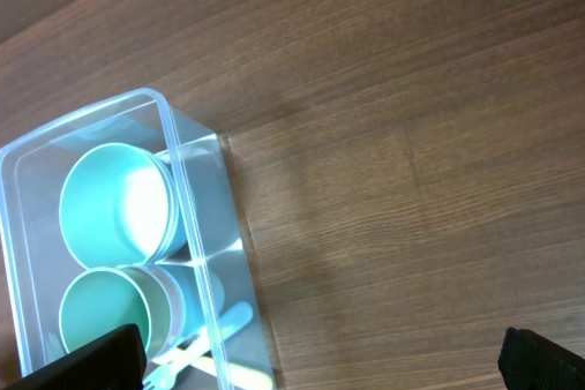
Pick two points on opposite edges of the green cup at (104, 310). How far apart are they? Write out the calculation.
Physical span: about 7.8 cm
Endpoints: (60, 307), (170, 315)
Apparent span = sqrt((170 - 60)^2 + (315 - 307)^2) = 110 px
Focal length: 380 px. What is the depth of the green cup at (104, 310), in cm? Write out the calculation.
Depth = focal length * physical span / apparent span = 380 * 7.8 / 110 = 26.9 cm
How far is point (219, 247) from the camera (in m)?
0.323
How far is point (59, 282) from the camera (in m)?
0.345
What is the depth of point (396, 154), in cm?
33.6
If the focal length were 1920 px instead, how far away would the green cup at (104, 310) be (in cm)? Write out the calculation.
Depth = focal length * physical span / apparent span = 1920 * 7.8 / 110 = 136.1 cm
